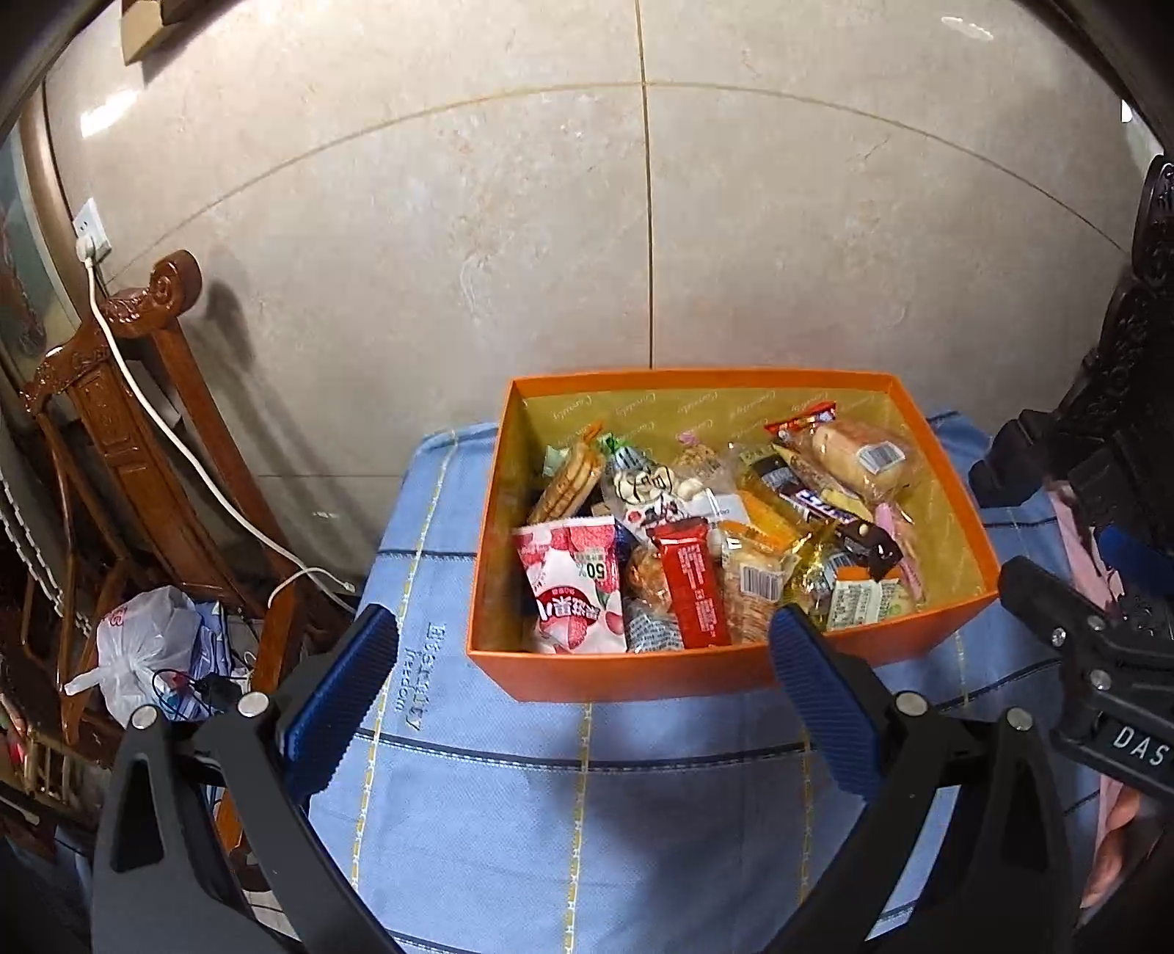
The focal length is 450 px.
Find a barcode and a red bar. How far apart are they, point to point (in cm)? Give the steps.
Barcode: pixel (866, 454), depth ~ 26.0 cm
Red bar: pixel (690, 587), depth ~ 24.3 cm
Gap across the image ~ 15.2 cm
Depth gap = 26.0 - 24.3 = 1.7 cm
Total distance = sqrt(gap across the image**2 + depth gap**2) = sqrt(15.2**2 + 1.7**2) = 15.3 cm
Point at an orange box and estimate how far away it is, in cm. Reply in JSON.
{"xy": [632, 671], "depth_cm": 22.0}
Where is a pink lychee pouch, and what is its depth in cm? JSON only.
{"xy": [569, 579], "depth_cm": 28.3}
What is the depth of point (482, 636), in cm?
22.9
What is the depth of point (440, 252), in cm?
31.5
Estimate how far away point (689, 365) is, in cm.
38.6
